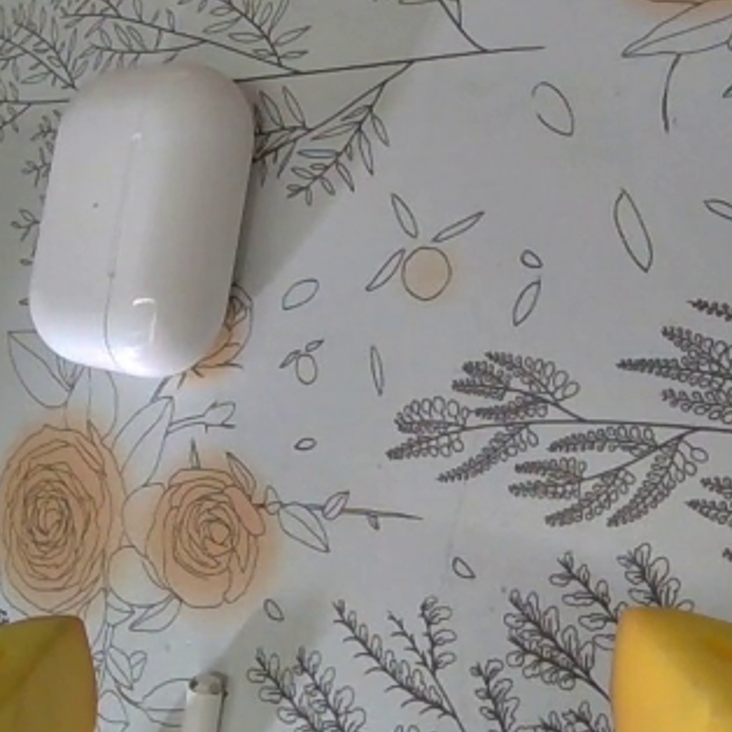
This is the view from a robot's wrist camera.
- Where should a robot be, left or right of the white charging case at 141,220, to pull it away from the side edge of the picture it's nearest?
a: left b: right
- b
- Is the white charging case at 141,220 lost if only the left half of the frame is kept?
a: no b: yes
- a
